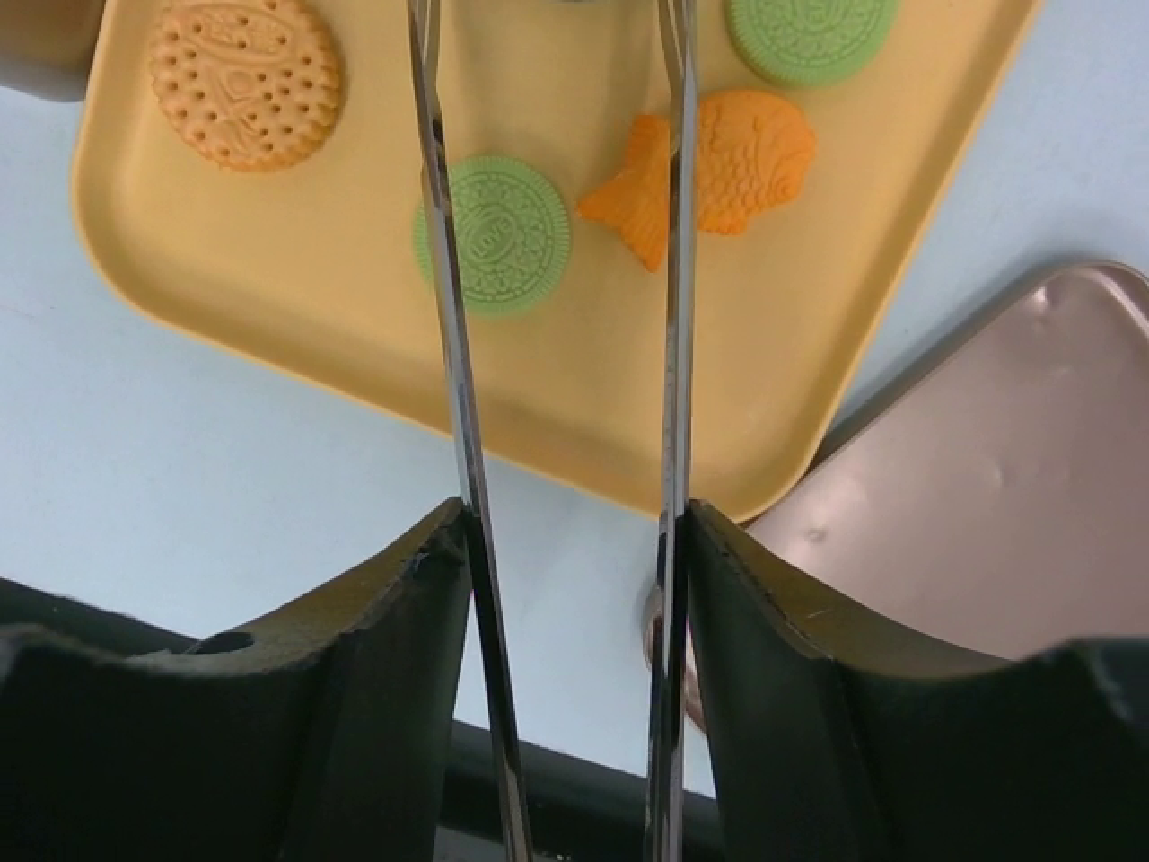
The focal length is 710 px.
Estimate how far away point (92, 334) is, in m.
0.21
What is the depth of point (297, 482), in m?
0.22
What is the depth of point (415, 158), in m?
0.20
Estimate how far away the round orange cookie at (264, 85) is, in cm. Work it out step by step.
Real size ≈ 4.9 cm
Edge pixels: (153, 85), (338, 85)
Size in the image = 338 - 153 = 185 px
Distance from the camera = focal length × real size / size in the image = 710 × 4.9 / 185 = 18.8 cm
